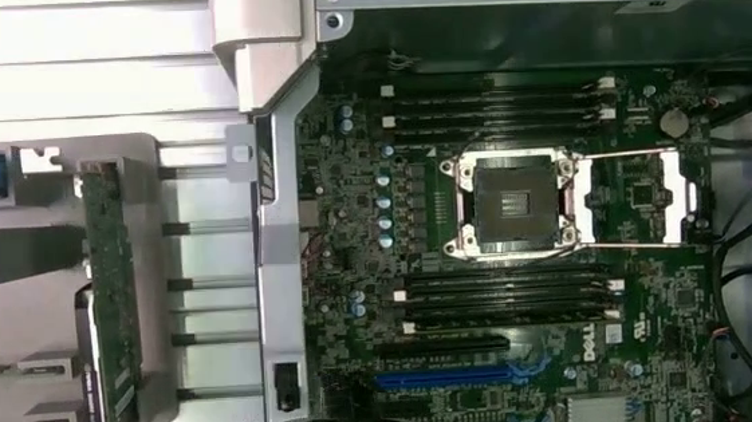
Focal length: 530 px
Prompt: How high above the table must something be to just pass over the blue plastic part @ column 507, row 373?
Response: 2.9 cm

